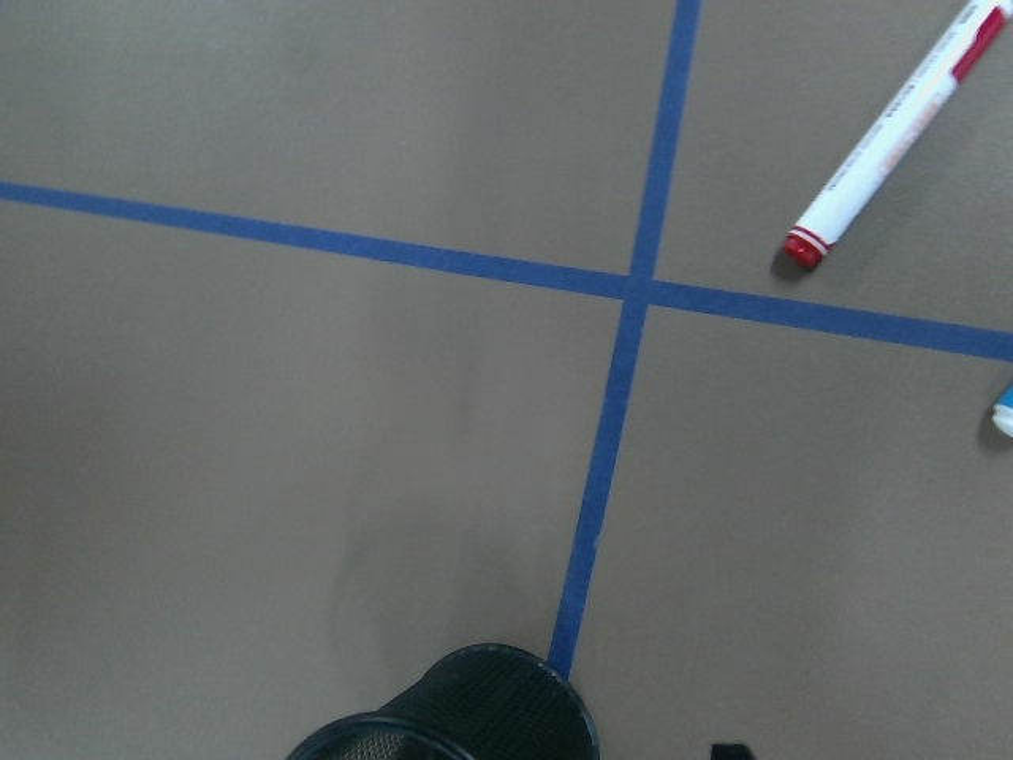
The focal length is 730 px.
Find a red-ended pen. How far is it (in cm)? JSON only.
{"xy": [920, 98], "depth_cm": 25.6}
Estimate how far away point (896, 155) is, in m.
0.260
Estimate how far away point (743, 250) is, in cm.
28.4
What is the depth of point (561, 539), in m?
0.296
